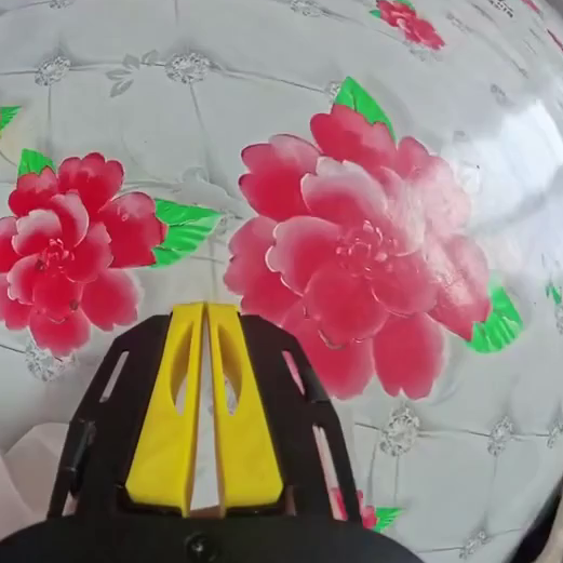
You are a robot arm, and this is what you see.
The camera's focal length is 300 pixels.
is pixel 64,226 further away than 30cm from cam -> No.
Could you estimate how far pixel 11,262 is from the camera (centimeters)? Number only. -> 12.1
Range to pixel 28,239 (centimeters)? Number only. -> 12.5
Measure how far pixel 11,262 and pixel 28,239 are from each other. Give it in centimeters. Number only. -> 1.7
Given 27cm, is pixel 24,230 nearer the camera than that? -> Yes.
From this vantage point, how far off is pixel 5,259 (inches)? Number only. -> 4.7
